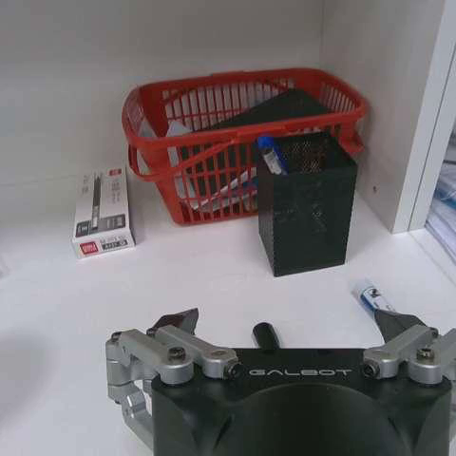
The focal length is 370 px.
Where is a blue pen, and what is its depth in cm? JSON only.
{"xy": [377, 299], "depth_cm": 30.3}
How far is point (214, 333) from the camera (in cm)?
30.0
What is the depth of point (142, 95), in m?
0.43
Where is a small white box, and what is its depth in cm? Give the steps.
Location: (104, 214)
Endpoints: (75, 215), (128, 208)
Size in pixels = √((128 - 75)² + (215 - 208)²) = 53 px
Physical size ≈ 5.6 cm
Depth = focal length · physical size / size in pixels = 370 · 5.6 / 53 = 39.1 cm
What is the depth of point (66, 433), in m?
0.24
